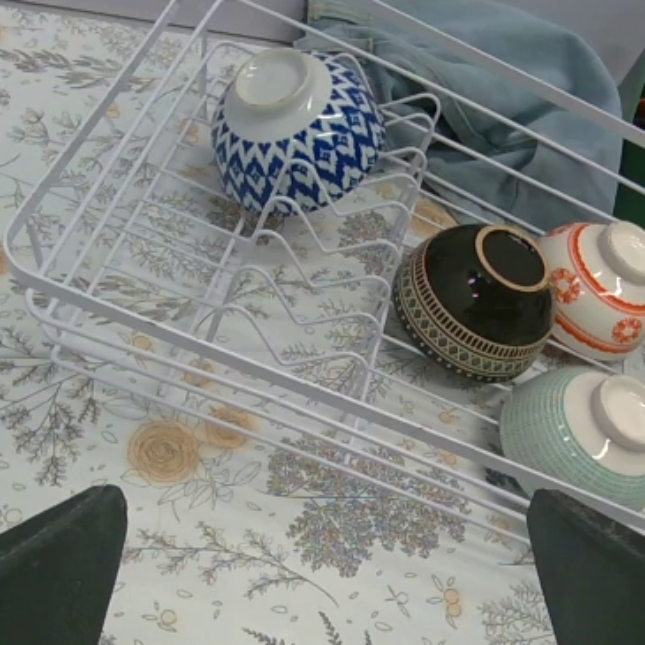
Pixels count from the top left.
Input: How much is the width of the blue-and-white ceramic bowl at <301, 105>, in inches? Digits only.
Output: 4.2
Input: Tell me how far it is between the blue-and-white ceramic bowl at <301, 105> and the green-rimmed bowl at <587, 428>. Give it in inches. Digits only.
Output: 9.9
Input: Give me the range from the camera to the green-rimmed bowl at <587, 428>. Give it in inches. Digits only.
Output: 15.8
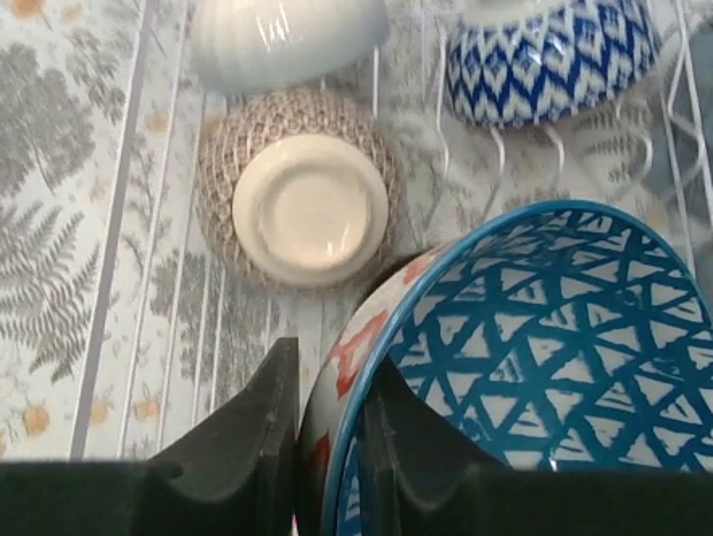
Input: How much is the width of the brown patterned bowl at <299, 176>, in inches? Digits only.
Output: 4.0
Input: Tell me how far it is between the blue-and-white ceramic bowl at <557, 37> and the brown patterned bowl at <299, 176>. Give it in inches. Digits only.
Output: 5.5
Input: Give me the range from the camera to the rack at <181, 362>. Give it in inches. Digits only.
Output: 15.7
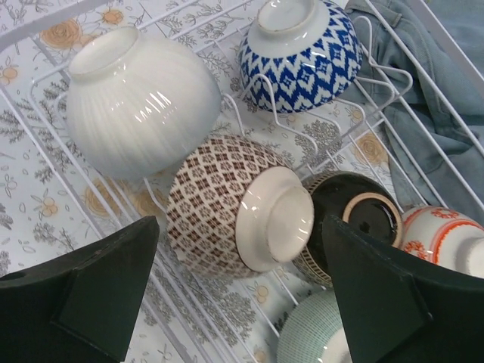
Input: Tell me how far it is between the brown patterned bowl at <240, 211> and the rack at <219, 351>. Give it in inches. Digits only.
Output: 6.7
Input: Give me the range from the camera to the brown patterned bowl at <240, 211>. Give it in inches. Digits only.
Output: 7.1
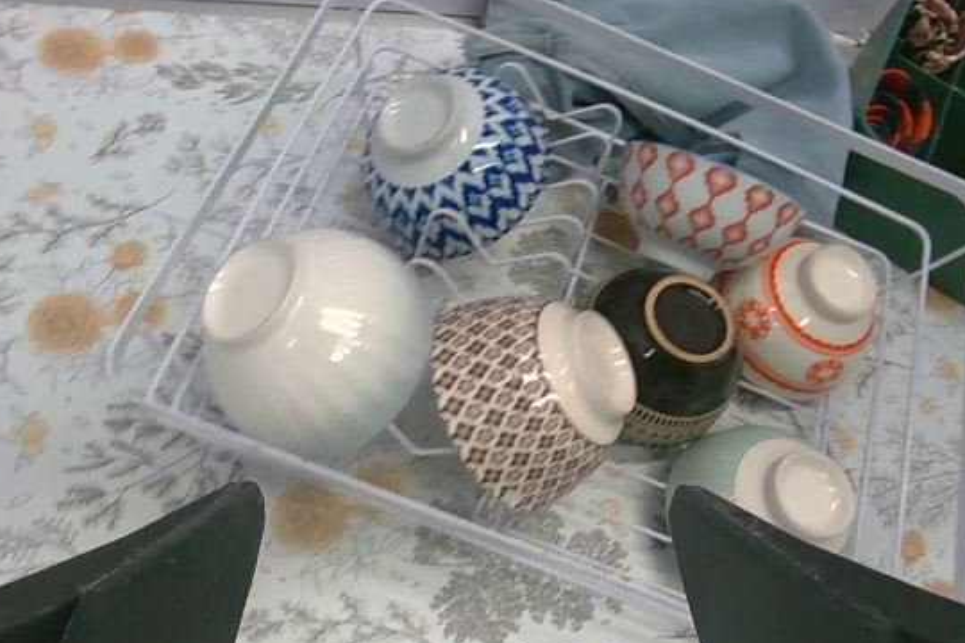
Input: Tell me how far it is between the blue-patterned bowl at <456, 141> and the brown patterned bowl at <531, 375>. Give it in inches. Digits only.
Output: 5.6
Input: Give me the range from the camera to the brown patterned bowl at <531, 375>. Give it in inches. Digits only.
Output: 12.3
